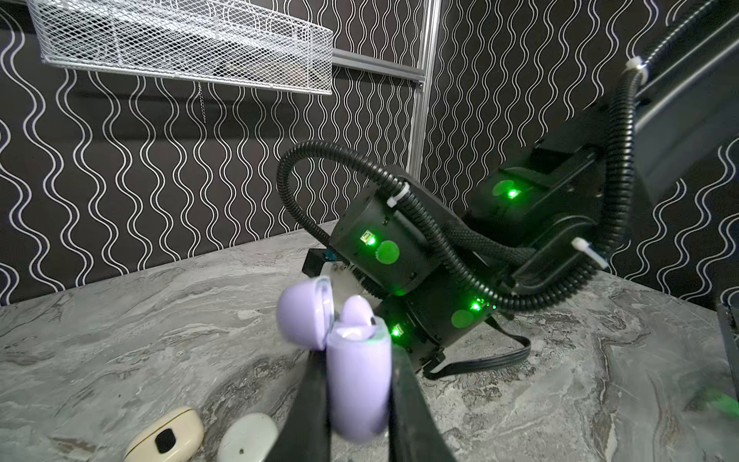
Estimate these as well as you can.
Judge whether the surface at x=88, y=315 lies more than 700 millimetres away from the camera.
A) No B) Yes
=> A
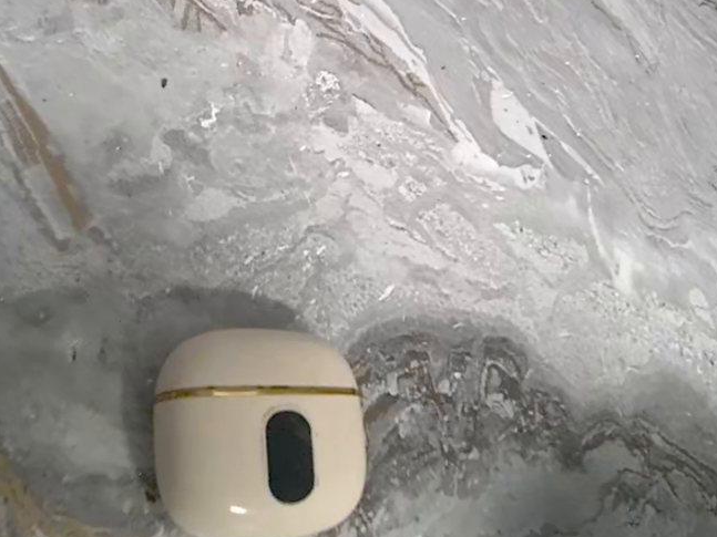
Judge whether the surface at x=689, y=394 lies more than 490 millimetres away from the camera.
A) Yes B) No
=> B
